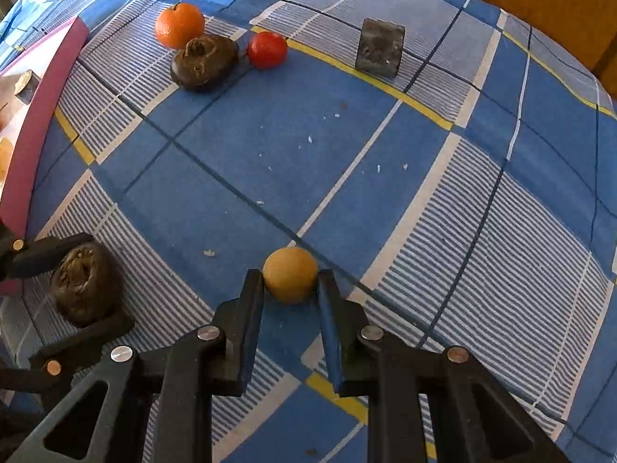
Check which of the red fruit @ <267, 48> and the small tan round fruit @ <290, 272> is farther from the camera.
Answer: the red fruit
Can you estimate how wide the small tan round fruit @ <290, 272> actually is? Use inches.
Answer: 0.9 in
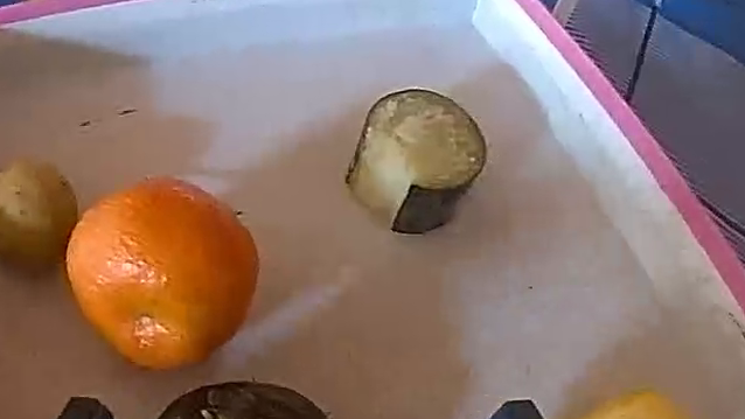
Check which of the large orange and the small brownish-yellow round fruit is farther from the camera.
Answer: the small brownish-yellow round fruit
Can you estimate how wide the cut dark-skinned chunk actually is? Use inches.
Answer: 1.3 in
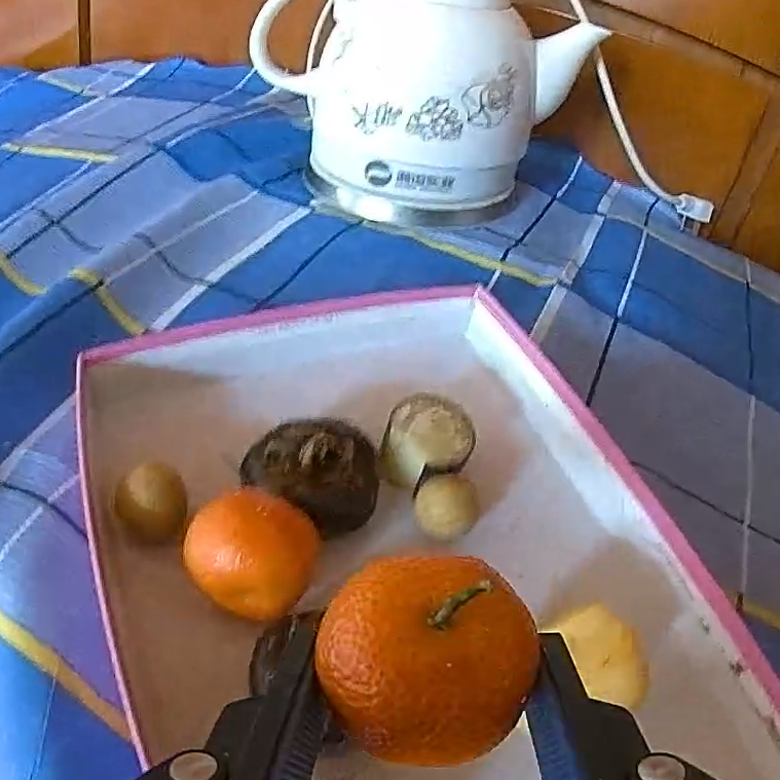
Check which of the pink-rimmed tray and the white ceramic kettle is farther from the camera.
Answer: the white ceramic kettle
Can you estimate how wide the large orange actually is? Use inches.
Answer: 1.5 in
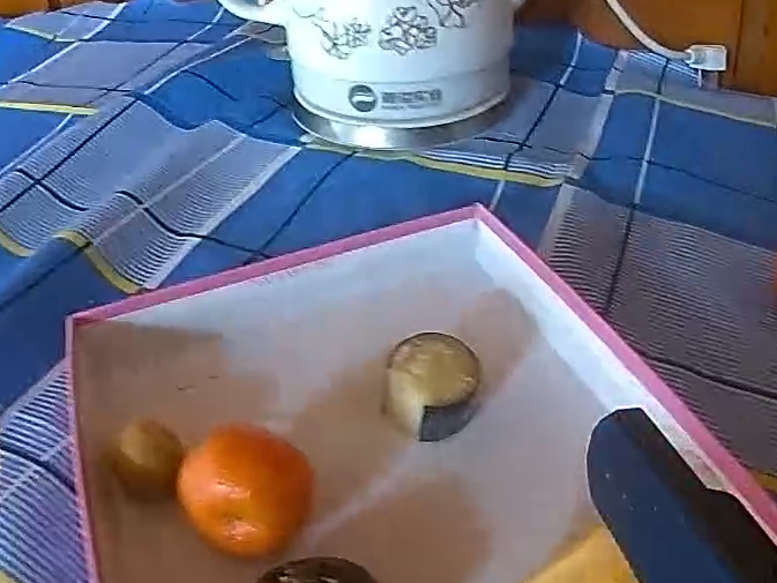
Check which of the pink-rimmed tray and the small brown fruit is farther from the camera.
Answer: the pink-rimmed tray
